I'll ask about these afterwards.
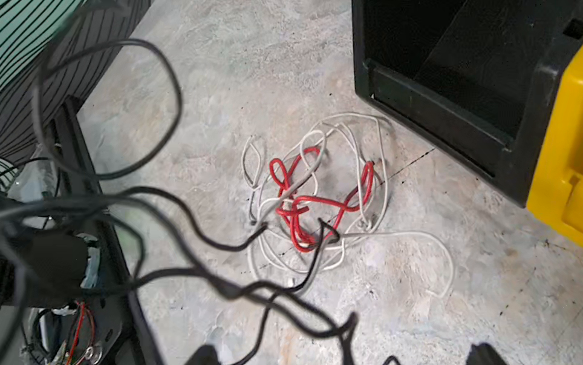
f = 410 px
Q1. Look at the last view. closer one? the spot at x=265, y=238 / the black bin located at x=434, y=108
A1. the black bin located at x=434, y=108

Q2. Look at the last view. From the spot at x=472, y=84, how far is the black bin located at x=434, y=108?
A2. approximately 5.1cm

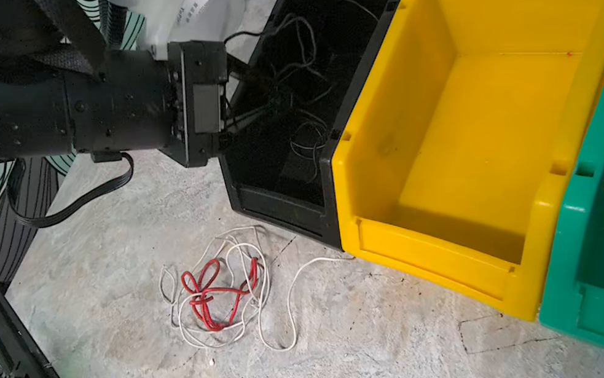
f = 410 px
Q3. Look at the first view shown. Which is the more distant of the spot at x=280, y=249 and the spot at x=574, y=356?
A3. the spot at x=280, y=249

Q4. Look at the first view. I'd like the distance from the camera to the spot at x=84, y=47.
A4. approximately 61.3cm

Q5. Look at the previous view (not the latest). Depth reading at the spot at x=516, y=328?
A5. approximately 18.9cm

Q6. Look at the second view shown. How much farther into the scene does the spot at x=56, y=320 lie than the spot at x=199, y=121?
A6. approximately 25.8cm

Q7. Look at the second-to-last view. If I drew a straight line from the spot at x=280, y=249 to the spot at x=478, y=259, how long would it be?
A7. approximately 13.7cm

